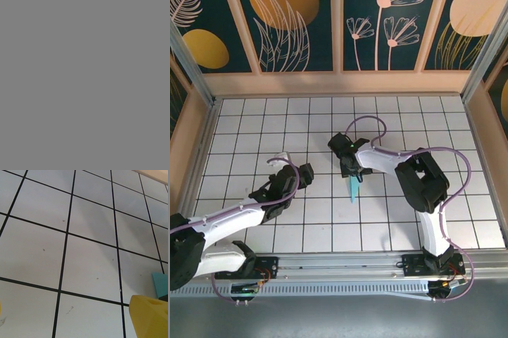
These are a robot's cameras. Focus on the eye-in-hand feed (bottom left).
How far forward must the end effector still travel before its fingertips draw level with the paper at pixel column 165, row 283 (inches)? 6 in.
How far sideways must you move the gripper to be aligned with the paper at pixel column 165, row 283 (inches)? Right 7 in.
